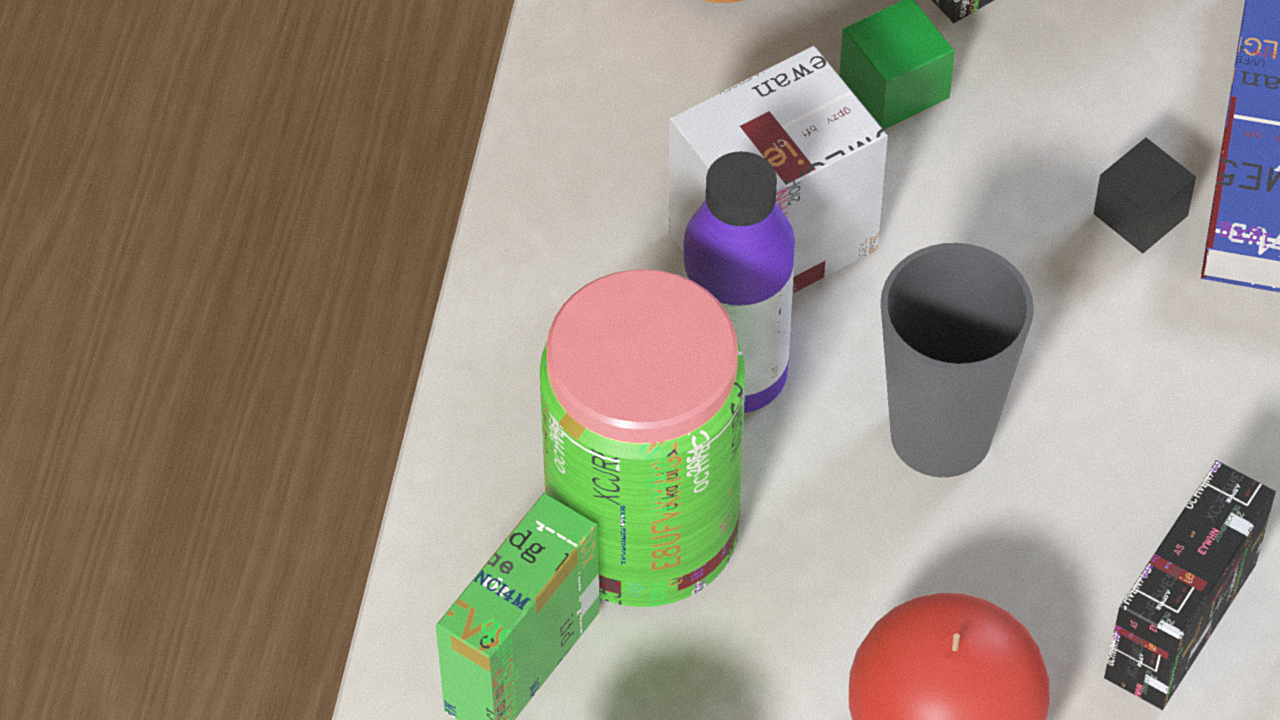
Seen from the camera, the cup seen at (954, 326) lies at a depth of 5.4 ft.
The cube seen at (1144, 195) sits 5.6 ft from the camera.
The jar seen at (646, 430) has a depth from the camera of 4.9 ft.
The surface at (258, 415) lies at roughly 8.4 ft from the camera.
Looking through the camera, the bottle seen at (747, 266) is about 5.2 ft away.
